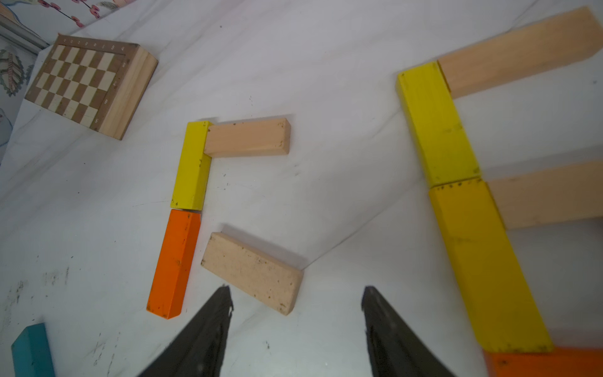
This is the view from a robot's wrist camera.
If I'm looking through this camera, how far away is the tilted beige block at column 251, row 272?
0.172 m.
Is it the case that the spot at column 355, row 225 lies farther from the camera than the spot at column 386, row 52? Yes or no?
No.
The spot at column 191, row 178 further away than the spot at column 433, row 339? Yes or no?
Yes.
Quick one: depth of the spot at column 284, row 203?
0.194 m.
